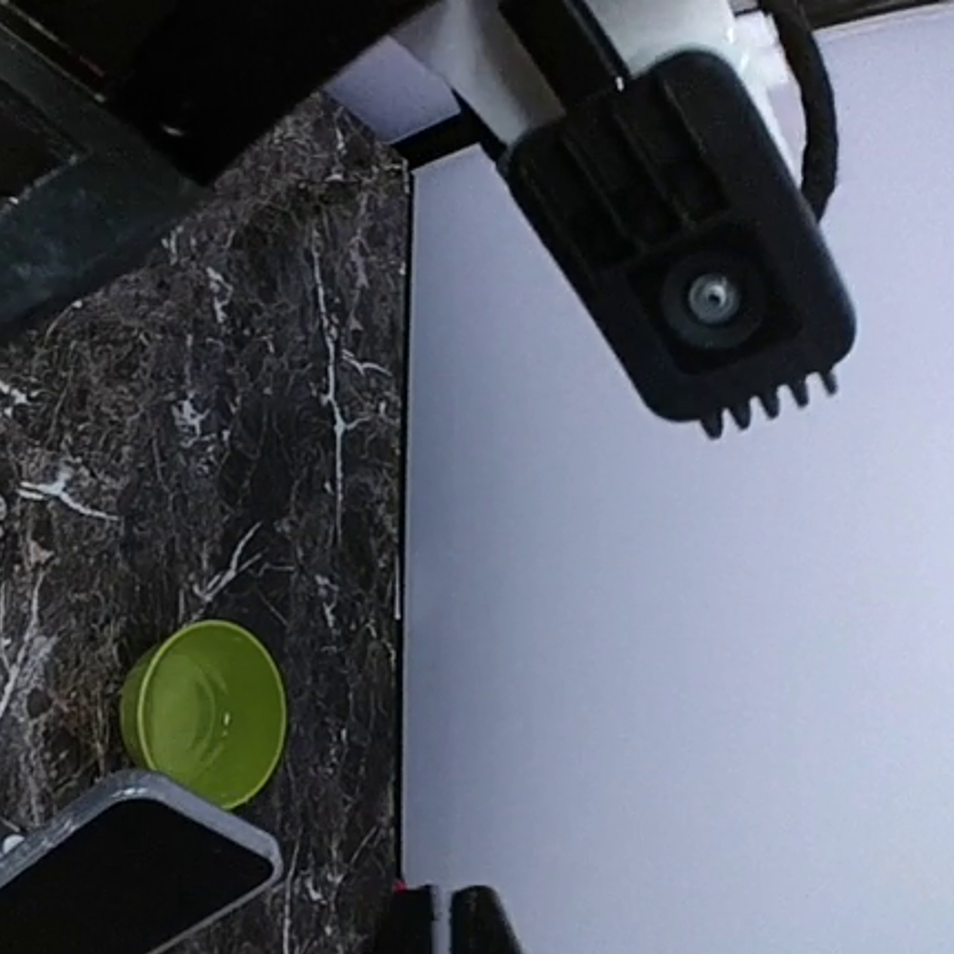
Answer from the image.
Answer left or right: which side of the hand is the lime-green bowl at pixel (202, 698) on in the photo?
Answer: left
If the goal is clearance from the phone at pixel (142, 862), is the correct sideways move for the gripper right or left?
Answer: right
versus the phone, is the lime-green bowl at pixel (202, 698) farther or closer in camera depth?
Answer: farther
